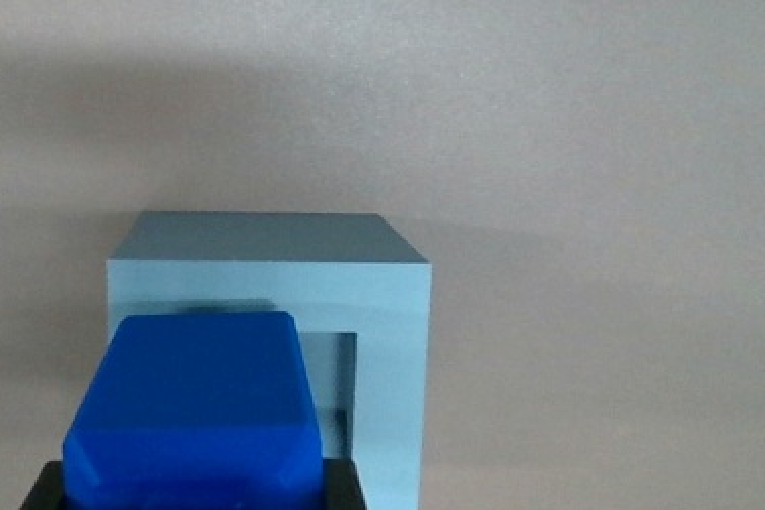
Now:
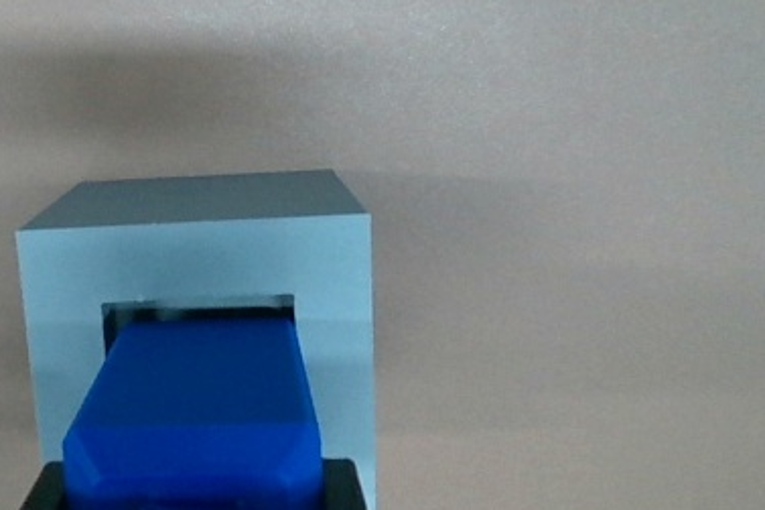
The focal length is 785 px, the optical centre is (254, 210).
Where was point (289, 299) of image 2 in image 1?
[351, 337]
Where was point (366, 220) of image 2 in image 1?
[427, 270]
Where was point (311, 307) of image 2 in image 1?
[371, 347]
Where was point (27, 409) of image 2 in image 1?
[59, 421]
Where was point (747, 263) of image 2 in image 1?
[756, 327]
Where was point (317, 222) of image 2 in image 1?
[383, 268]
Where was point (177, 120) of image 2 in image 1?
[232, 153]
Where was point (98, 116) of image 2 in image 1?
[156, 143]
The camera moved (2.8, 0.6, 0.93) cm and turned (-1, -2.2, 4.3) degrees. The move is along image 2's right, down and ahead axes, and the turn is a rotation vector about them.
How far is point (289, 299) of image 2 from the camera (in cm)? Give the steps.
Match in image 1: (351, 337)
Lens distortion: small
Without the rotation = (351, 337) rotated by (1, 2.2, -4.3) degrees = (390, 315)
Disparity in x = 390 − 289 = 101 px
Pixels from centre = 390 − 254 = 136 px
Depth = (focal length × move right − pixels from centre × move ahead) / disparity = (785 × 2.8 − 136 × 0.93) / 101 = (2198 − 126.48) / 101 = 2071.52 / 101 = 20.5 cm
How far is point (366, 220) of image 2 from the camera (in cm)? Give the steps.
Match in image 1: (427, 270)
Lens distortion: small
Without the rotation = (427, 270) rotated by (1, 2.2, -4.3) degrees = (462, 242)
Disparity in x = 462 − 366 = 96 px
Pixels from centre = 462 − 254 = 208 px
Depth = (focal length × move right − pixels from centre × move ahead) / disparity = (785 × 2.8 − 208 × 0.93) / 96 = (2198 − 193.44) / 96 = 2004.56 / 96 = 20.9 cm
